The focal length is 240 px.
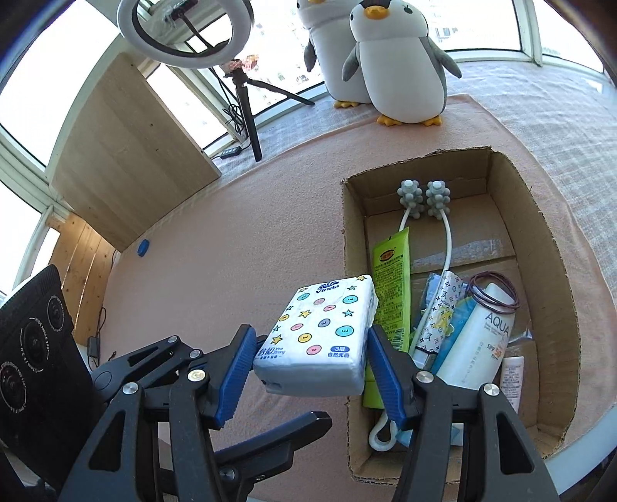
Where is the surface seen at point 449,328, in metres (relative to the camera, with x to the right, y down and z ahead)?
(0.115, 0.050, 0.167)

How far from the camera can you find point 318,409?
0.665ft

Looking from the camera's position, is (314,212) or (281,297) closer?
(281,297)

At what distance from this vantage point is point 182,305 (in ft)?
1.184

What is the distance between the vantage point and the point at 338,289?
0.451 ft

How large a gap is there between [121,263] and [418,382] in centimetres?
88.6

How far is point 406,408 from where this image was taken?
6.4 cm

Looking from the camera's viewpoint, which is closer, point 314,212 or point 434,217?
point 434,217

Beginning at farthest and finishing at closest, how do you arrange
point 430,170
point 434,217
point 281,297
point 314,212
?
1. point 314,212
2. point 281,297
3. point 434,217
4. point 430,170

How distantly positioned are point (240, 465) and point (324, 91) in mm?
620

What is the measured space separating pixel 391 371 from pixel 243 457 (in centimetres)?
6.6

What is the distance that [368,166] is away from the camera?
299 mm

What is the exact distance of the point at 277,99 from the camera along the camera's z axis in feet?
1.577

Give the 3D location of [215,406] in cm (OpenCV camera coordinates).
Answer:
(-3.1, 4.6, 6.5)

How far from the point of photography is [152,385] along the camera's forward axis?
96 millimetres

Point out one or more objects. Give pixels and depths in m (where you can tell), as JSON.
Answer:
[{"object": "white tissue pack", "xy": [324, 332], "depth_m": 0.109}, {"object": "open cardboard box", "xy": [555, 270]}, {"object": "grey ball massager", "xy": [437, 197], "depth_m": 0.186}, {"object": "white sunscreen bottle", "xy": [478, 348], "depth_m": 0.133}, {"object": "tripod", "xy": [247, 100], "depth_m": 0.364}, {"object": "green tube", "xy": [391, 294], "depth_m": 0.186}]

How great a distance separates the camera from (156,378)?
10.0 cm

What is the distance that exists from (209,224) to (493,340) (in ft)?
1.495
